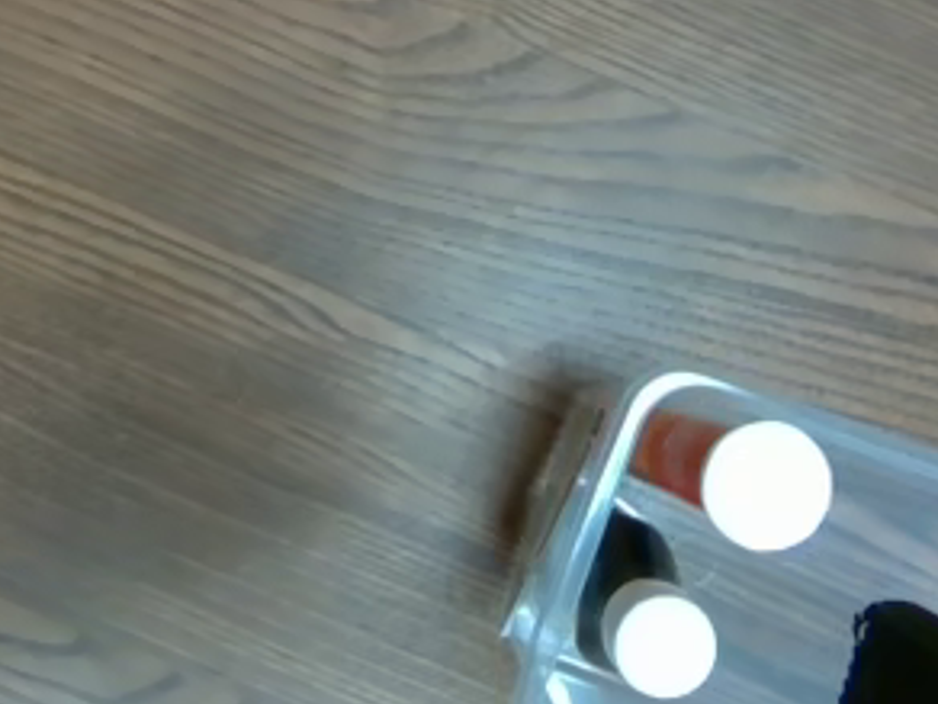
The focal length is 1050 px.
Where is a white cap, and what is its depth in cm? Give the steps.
Position in the image: (766, 464)
Endpoints: (701, 487), (830, 487)
Size in pixels = 830 − 701 = 129 px
True size ≈ 3.4 cm
Depth = focal length × true size ÷ size in pixels = 1050 × 3.4 ÷ 129 = 27.7 cm
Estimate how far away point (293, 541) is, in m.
0.413
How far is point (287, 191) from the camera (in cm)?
41.9
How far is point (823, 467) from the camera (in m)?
0.280
